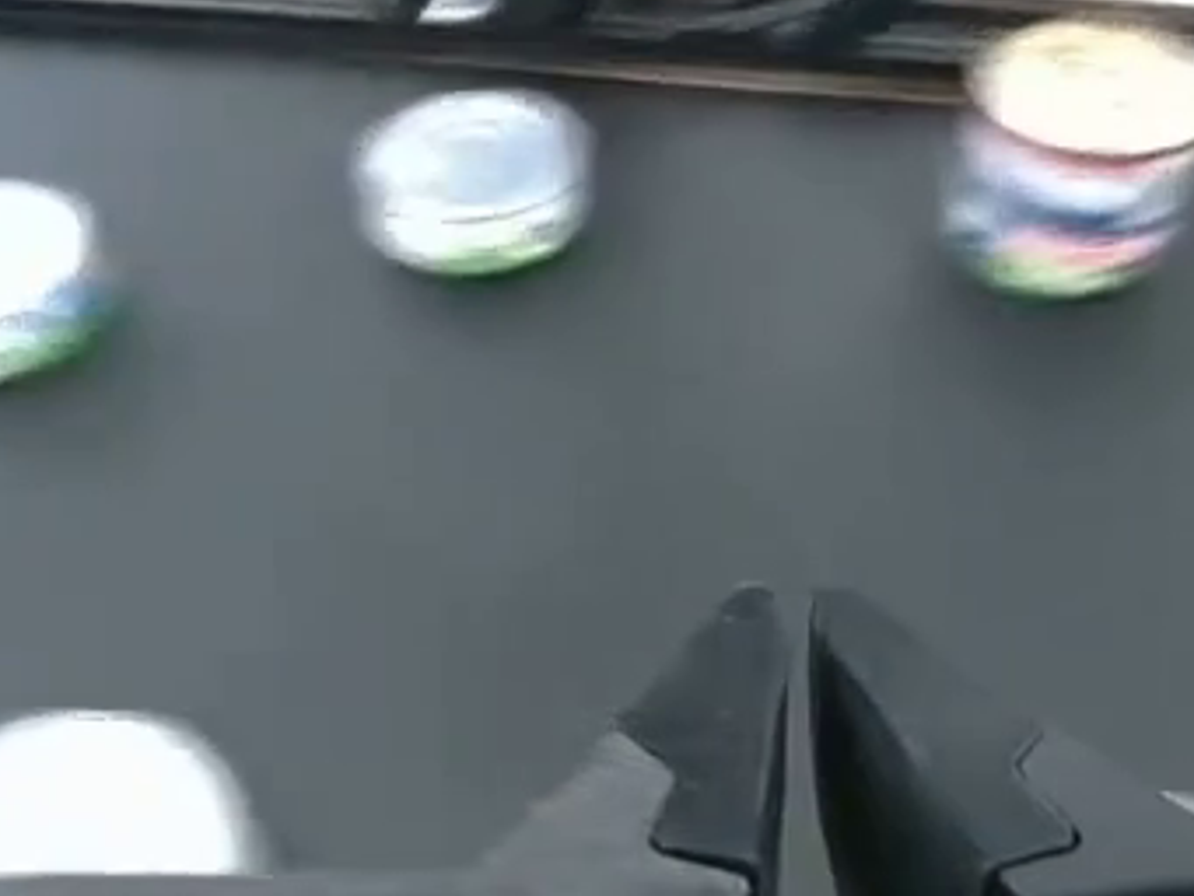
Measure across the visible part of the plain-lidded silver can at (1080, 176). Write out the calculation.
Physical span ≈ 10.9 cm
Edge pixels: (1055, 294), (1114, 27)
Span in the image = √((1114 - 1055)² + (294 - 27)²) = 273 px
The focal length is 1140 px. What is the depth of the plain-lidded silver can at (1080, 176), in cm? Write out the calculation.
Distance = focal length × physical span / span in the image = 1140 × 10.9 / 273 = 45.5 cm
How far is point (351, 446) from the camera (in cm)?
40.6
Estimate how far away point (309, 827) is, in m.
0.317
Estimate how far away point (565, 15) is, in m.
0.556
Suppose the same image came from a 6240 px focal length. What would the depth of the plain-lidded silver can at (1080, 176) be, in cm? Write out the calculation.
Distance = focal length × physical span / span in the image = 6240 × 10.9 / 273 = 249.1 cm
